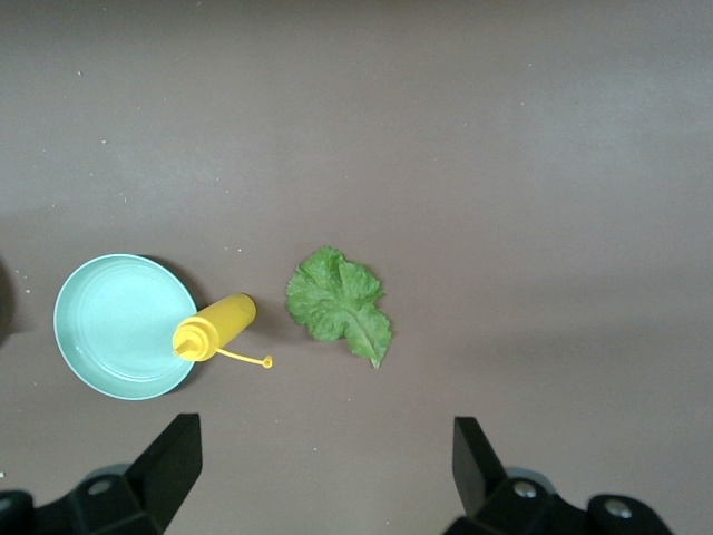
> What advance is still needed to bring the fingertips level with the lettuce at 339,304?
39.3 centimeters.
